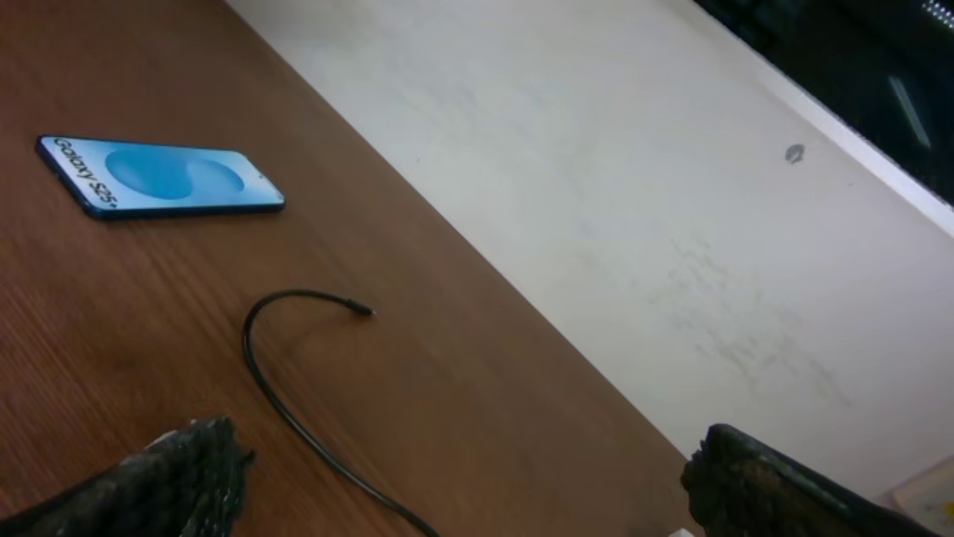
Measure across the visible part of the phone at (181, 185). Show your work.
Actual span ≈ 16.1 cm
Edge pixels: (57, 175), (280, 194)
Span in pixels = sqrt((280 - 57)^2 + (194 - 175)^2) = 224 px
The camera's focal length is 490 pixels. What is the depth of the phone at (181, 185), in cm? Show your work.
Distance from the camera = focal length * actual span / span in pixels = 490 * 16.1 / 224 = 35.2 cm
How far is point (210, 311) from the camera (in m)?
0.307
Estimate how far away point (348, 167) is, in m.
0.601
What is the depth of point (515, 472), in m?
0.383
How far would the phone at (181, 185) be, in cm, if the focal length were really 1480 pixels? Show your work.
Distance from the camera = focal length * actual span / span in pixels = 1480 * 16.1 / 224 = 106.4 cm
